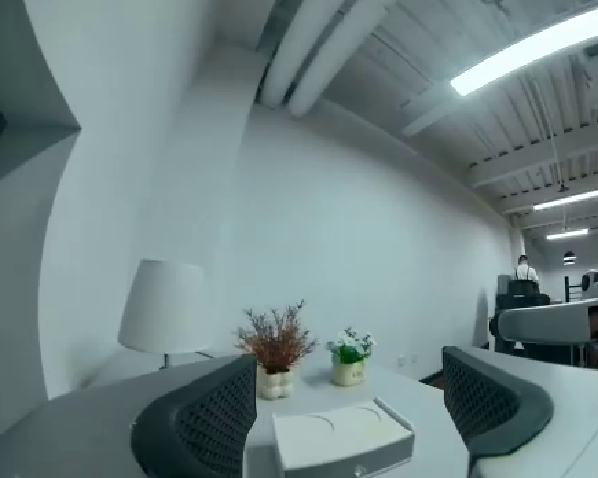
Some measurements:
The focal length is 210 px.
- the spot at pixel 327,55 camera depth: 99 cm.
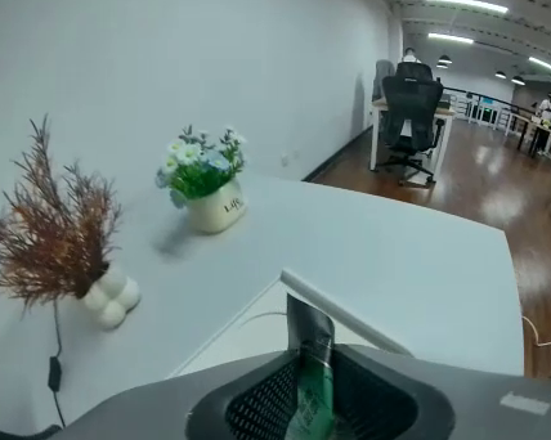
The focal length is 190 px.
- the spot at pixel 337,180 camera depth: 196 cm.
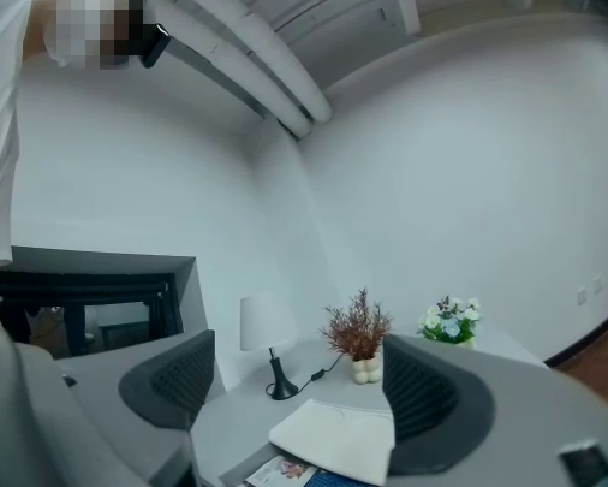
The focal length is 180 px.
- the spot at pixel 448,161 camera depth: 92 cm.
